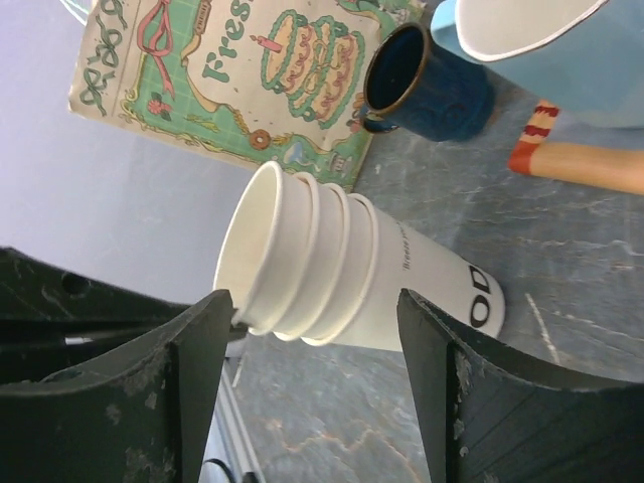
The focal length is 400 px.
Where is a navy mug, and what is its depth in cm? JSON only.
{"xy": [426, 91], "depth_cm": 25.3}
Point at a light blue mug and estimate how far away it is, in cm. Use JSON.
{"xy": [574, 52], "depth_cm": 13.7}
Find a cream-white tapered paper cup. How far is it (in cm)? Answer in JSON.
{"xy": [413, 262], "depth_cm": 21.0}
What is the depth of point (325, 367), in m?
0.403
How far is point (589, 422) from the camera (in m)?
0.049
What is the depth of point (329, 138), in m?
0.390
